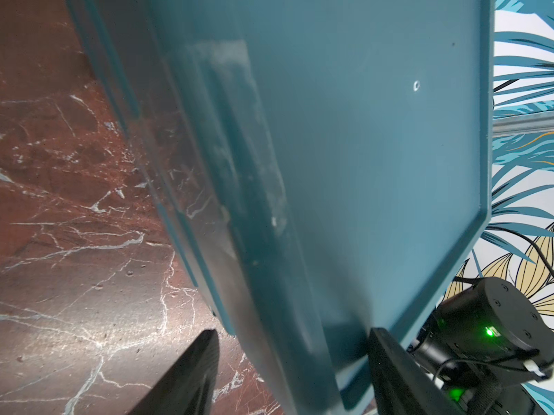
Query: Range to the point at (416,137)?
Result: Approx. 10.3 centimetres
Query: Range to the point at (112,249)?
Result: Approx. 23.2 centimetres
Query: Range to the point at (338,157)?
Result: Approx. 7.5 centimetres
Query: Range to the point at (414,384)?
Result: Approx. 6.2 centimetres
